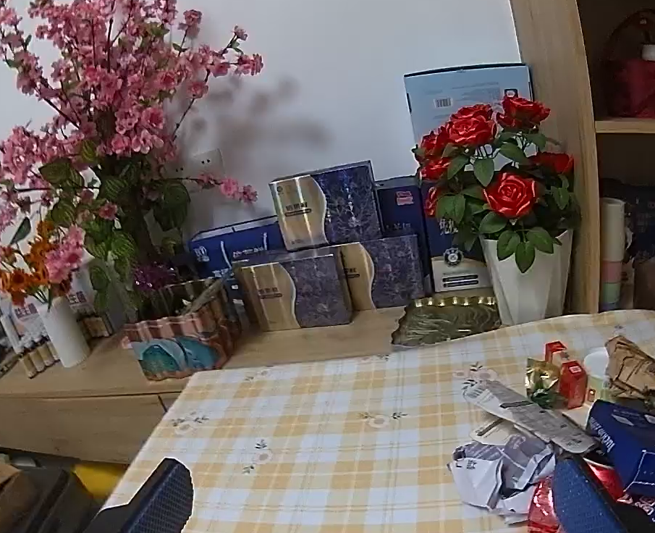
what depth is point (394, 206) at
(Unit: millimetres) 968 mm.
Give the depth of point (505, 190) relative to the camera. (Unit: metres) 0.620 m.
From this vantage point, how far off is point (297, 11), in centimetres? 95.5 cm.
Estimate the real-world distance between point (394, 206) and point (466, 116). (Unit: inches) 12.8 in.
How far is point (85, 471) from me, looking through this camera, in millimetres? 1133 mm.
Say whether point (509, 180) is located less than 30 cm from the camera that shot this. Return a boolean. False
